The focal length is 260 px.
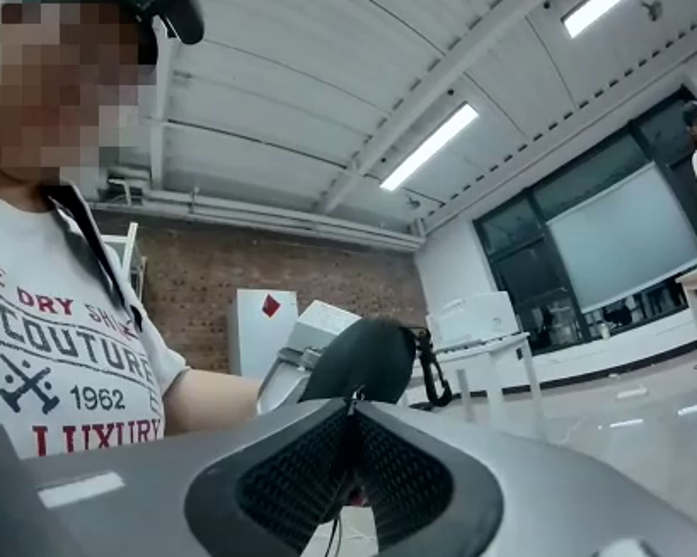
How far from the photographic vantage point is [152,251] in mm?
2372

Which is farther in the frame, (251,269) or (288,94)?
(251,269)

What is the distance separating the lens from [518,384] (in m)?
2.803

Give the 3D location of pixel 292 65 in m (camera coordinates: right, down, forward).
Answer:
(-0.447, -1.661, 1.631)

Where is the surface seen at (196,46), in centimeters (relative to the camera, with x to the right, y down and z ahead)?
(-112.0, -168.1, 131.7)

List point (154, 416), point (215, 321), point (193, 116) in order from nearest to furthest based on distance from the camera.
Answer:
1. point (154, 416)
2. point (193, 116)
3. point (215, 321)

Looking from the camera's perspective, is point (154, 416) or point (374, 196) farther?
point (374, 196)

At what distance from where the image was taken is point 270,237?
3.149 m

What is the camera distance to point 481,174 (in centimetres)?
314.1

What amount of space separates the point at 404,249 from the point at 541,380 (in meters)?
2.741

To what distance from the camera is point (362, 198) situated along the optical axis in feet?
10.891

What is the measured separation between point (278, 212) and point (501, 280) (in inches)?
123.27

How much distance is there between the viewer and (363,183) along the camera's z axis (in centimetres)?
303.5

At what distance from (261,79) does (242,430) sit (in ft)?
7.837

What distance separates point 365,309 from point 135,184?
3119 mm

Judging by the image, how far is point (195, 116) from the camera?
1848 millimetres

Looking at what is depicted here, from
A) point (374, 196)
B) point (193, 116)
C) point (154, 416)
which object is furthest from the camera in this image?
point (374, 196)

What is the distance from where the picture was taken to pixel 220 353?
7.987ft

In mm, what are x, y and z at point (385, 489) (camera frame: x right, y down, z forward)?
(14, 80, 82)

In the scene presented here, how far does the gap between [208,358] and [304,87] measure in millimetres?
2662

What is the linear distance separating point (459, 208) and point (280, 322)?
9.694 feet

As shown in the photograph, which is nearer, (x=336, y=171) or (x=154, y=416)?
(x=154, y=416)

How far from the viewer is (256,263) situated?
9.688 ft
